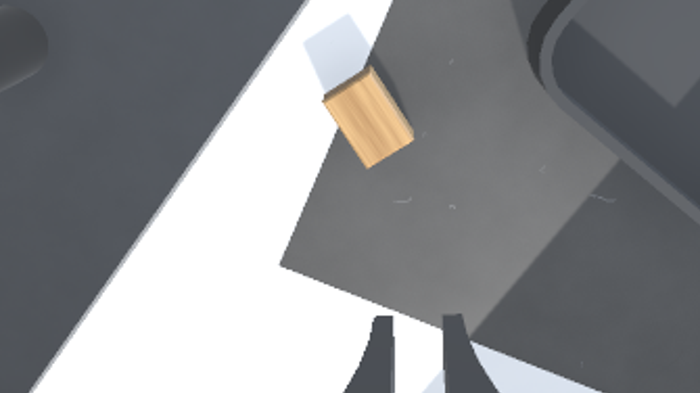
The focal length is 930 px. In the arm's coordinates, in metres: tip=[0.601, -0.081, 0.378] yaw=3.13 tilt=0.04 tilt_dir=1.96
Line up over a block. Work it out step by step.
Block: pixel (368, 116)
Where the gripper would land: (400, 39)
Gap right in the picture ~ -0.016 m
Gap up in the picture ~ -0.032 m
Picture right, in the arm's axes = (cos(yaw), sin(yaw)) = (cos(3.13), sin(3.13)) = (-1.000, 0.012)
Picture up, in the arm's axes = (-sin(yaw), cos(yaw)) = (-0.012, -1.000)
Move = gap right * picture right + gap up * picture up = -0.016 * (-1.000, 0.012) + (-0.032) * (-0.012, -1.000) = (0.016, 0.032) m
Goal = tip + move = (0.601, -0.081) + (0.016, 0.032) = (0.617, -0.049) m
Distance to move = sqrt(0.016**2 + 0.032**2) = 0.036 m
Lined up before moving (within 0.02 m)? 0.036 >= 0.02, so no
